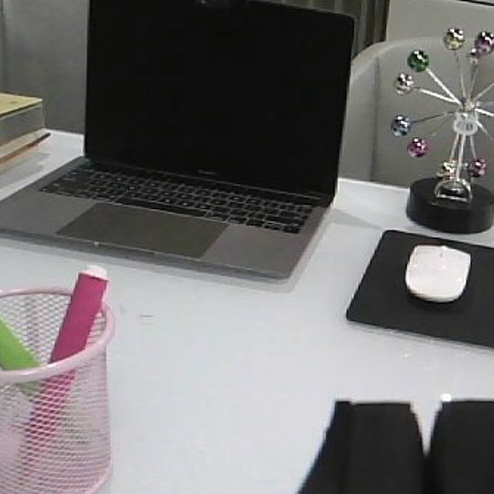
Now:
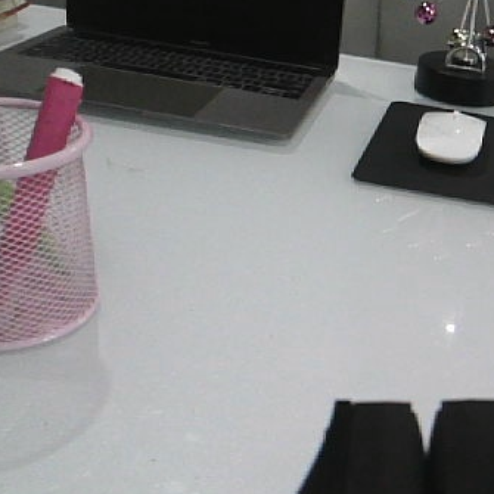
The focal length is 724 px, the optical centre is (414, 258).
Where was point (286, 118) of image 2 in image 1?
[286, 255]
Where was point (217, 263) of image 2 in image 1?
[220, 417]
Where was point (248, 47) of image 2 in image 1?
[252, 178]
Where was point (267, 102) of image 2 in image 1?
[269, 237]
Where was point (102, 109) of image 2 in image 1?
[117, 251]
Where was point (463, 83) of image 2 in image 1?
[451, 212]
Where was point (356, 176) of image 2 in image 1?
[349, 317]
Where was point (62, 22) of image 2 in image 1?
[80, 152]
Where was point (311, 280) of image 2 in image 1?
[306, 434]
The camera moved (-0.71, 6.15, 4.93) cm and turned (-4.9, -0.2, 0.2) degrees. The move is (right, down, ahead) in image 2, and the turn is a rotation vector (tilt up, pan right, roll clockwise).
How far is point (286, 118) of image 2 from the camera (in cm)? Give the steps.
In image 1: (286, 255)
Lens distortion: small
With the camera's turn undone = (286, 255) rotated by (4.9, 0.2, -0.2) degrees = (288, 193)
Disparity in y = 193 - 118 = 75 px
Pixels from centre = 193 - 258 = -65 px
Depth = (focal length · move down - pixels from centre · move ahead) / disparity = (724 · 6.15 - (-65) · 4.93) / 75 = (4452.6 - (-320.45)) / 75 = 4773.05 / 75 = 63.6 cm
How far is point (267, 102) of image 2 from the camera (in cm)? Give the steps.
In image 1: (269, 237)
Lens distortion: small
With the camera's turn undone = (269, 237) rotated by (4.9, 0.2, -0.2) degrees = (271, 175)
Disparity in y = 175 - 102 = 73 px
Pixels from centre = 175 - 258 = -83 px
Depth = (focal length · move down - pixels from centre · move ahead) / disparity = (724 · 6.15 - (-83) · 4.93) / 73 = (4452.6 - (-409.19)) / 73 = 4861.79 / 73 = 66.6 cm
